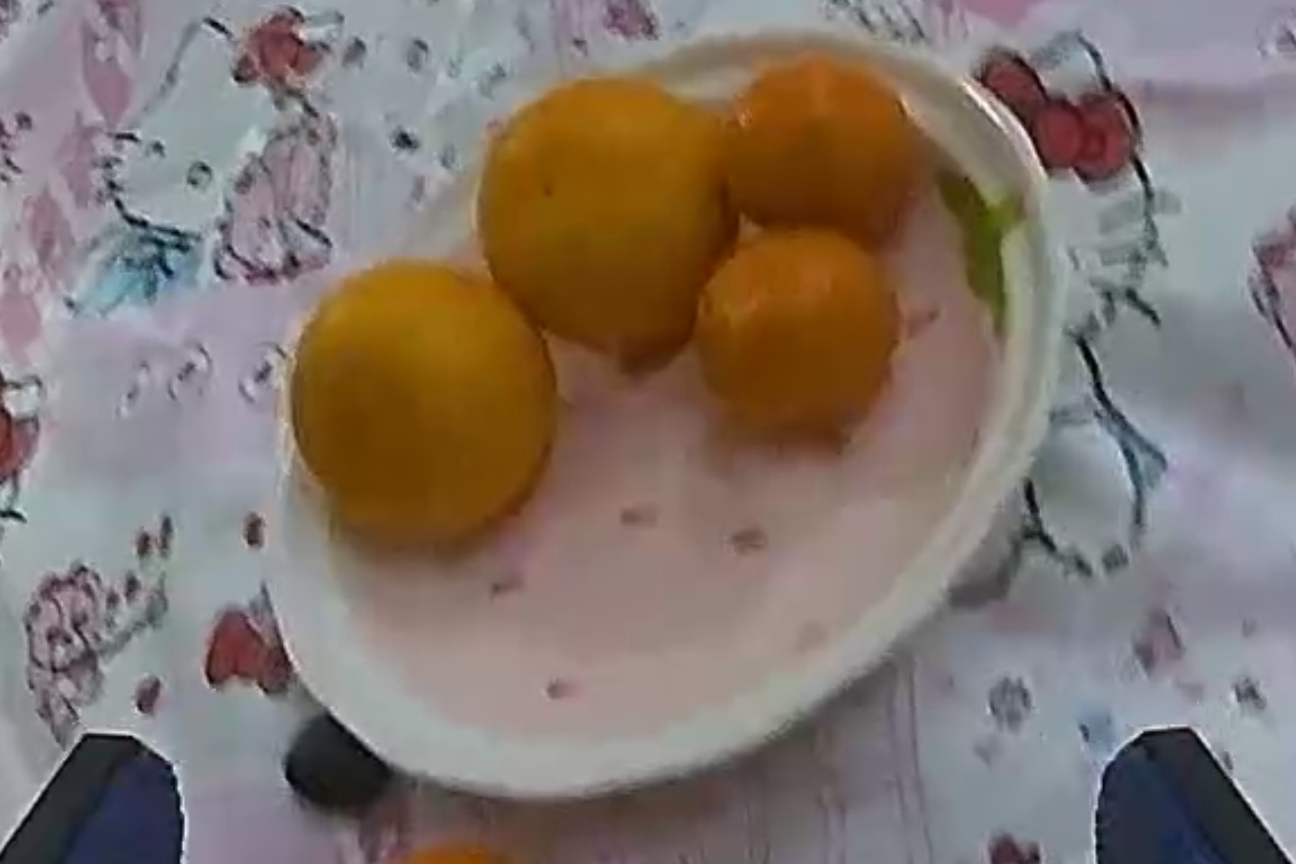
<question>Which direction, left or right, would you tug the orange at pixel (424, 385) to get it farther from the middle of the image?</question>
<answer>left</answer>
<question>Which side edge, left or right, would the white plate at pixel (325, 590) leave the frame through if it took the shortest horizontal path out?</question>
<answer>left</answer>
